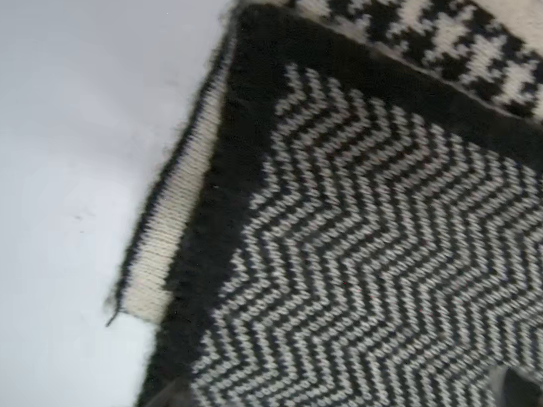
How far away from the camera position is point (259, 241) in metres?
0.159

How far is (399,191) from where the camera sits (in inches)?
5.81

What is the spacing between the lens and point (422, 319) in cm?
15.7

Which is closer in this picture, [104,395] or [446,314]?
[446,314]

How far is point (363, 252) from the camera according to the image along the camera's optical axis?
0.155 m

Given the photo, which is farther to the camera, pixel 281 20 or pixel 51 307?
pixel 51 307

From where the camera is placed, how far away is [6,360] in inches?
7.42

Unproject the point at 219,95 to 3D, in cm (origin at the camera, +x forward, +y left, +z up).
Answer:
(15.6, 2.0, 4.4)

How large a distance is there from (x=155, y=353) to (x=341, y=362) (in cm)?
9.0

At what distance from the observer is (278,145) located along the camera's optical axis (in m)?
0.150

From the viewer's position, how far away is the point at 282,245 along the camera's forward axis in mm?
159

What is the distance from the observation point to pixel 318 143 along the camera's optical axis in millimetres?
148

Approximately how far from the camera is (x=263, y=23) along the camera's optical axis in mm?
141

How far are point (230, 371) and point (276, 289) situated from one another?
0.045m

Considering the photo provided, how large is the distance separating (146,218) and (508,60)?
180mm

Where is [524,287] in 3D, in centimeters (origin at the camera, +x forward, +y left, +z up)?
(14.4, -12.7, -4.0)

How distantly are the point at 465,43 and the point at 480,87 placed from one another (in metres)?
0.019

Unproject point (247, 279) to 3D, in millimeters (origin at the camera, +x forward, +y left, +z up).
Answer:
(163, 9, -33)

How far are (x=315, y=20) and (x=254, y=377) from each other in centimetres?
16.0

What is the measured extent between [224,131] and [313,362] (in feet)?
0.368

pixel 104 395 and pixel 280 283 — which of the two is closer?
pixel 280 283
